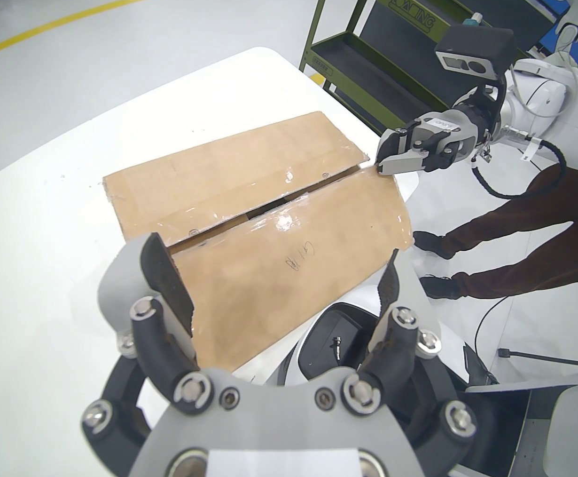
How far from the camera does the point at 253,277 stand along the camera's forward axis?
0.231m

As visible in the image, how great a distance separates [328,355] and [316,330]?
8.9 cm

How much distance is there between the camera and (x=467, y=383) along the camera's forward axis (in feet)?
2.170

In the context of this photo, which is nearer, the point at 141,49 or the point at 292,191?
the point at 292,191

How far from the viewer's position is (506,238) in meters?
1.535

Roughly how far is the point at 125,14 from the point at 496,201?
3024 mm

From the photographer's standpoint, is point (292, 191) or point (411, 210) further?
point (411, 210)

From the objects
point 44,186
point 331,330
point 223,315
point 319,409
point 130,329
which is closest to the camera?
point 319,409

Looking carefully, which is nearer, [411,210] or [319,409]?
[319,409]

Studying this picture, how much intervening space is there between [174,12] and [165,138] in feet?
6.494

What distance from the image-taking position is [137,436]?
5.9 centimetres

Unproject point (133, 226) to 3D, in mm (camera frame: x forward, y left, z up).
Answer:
(211, 153, 12)

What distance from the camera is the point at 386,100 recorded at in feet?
3.326

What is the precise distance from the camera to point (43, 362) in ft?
0.913

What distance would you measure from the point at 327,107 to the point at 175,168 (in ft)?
1.668

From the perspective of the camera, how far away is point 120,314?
3.01 inches

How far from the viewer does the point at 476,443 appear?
0.470 m

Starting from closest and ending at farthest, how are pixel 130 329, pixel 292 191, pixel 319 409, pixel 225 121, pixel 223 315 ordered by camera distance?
pixel 319 409, pixel 130 329, pixel 223 315, pixel 292 191, pixel 225 121

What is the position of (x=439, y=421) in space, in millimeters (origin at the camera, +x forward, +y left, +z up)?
(63, -45, -55)

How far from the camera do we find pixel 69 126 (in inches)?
41.00

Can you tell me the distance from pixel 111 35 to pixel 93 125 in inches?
64.95

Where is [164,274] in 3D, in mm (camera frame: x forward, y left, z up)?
(94, 54, -16)

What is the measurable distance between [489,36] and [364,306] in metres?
0.722
